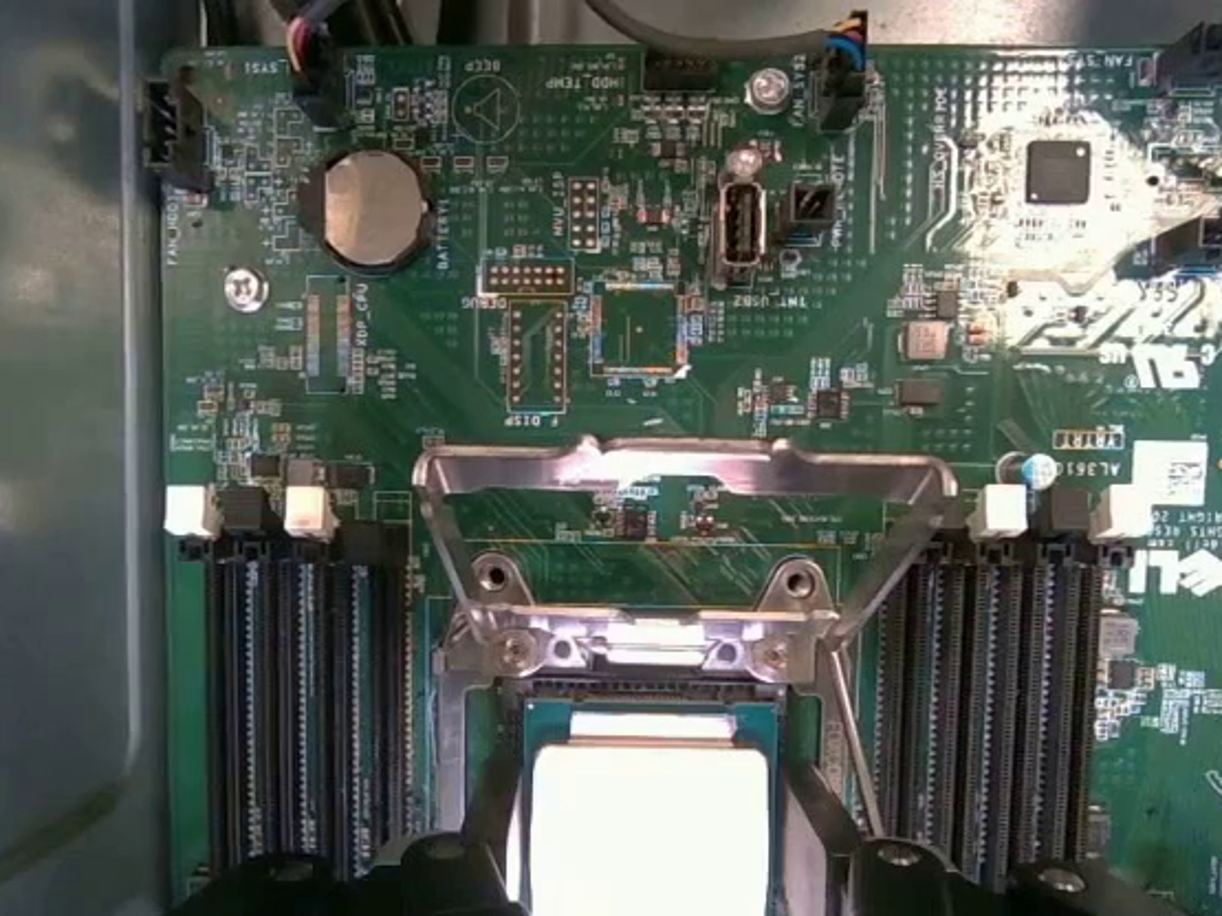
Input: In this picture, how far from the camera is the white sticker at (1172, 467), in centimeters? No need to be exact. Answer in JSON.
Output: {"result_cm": 15}
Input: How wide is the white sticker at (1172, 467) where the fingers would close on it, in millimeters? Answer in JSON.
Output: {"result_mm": 13}
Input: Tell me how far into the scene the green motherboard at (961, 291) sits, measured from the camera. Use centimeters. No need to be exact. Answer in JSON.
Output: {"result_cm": 15}
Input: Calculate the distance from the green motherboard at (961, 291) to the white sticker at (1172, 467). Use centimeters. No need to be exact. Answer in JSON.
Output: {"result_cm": 5}
